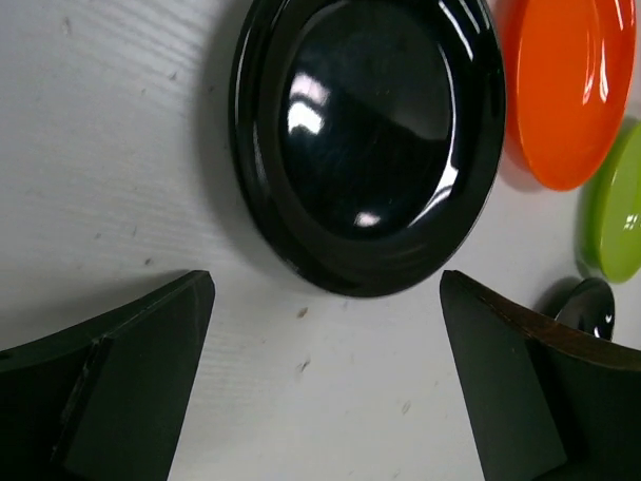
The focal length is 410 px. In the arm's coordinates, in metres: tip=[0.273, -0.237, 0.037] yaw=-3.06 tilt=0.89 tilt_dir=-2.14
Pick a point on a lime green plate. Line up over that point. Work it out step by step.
Lime green plate: pixel (634, 177)
Where the gripper would land: (307, 270)
Error right in the image ≈ 0.357 m
Error up in the image ≈ 0.015 m
Image right, in the arm's axes = (cos(yaw), sin(yaw)) = (cos(-3.06), sin(-3.06)) = (-0.997, -0.082)
Image up, in the arm's axes = (-sin(yaw), cos(yaw)) = (0.082, -0.997)
Move = error right × image right + error up × image up = 0.357 × (-0.997, -0.082) + 0.015 × (0.082, -0.997) = (-0.355, -0.044) m
Goal = tip + move = (0.273, -0.237) + (-0.355, -0.044) = (-0.082, -0.281) m
Distance to move = √((-0.355)² + (-0.044)²) = 0.358 m
Already lined up (within 0.02 m)? 0.358 ≥ 0.02, so no
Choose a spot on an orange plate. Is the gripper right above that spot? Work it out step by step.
Orange plate: pixel (570, 35)
Where the gripper would land: (307, 270)
Error right in the image ≈ 0.206 m
Error up in the image ≈ 0.114 m
Image right, in the arm's axes = (cos(yaw), sin(yaw)) = (cos(-3.06), sin(-3.06)) = (-0.997, -0.082)
Image up, in the arm's axes = (-sin(yaw), cos(yaw)) = (0.082, -0.997)
Move = error right × image right + error up × image up = 0.206 × (-0.997, -0.082) + 0.114 × (0.082, -0.997) = (-0.196, -0.131) m
Goal = tip + move = (0.273, -0.237) + (-0.196, -0.131) = (0.077, -0.368) m
Distance to move = √((-0.196)² + (-0.131)²) = 0.236 m
Lined up (within 0.02 m)? 0.236 ≥ 0.02, so no
